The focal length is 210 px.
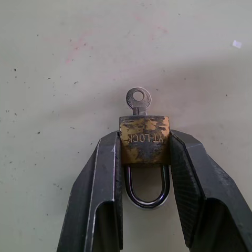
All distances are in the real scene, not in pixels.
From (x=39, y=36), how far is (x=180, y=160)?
0.112m

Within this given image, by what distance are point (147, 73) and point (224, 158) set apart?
0.061 metres

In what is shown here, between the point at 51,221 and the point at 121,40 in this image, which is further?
the point at 121,40

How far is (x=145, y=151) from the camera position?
9.1 cm

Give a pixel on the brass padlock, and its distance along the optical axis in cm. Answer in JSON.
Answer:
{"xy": [144, 139], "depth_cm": 9.2}

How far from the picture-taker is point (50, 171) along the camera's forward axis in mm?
105

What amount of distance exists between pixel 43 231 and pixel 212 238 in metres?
0.075

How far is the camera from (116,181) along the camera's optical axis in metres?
0.066

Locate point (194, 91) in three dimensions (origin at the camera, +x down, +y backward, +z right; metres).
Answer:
(-0.019, -0.114, 0.038)

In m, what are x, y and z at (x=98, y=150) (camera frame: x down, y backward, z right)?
(0.009, -0.076, -0.010)

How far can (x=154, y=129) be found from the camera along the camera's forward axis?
93mm

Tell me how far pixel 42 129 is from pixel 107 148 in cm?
5.2

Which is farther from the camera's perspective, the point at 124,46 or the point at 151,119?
the point at 124,46

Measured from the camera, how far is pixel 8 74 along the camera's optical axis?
120 mm

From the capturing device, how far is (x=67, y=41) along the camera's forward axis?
0.126m

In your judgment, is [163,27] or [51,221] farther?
[163,27]

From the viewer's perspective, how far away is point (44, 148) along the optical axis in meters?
0.108

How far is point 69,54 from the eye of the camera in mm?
123
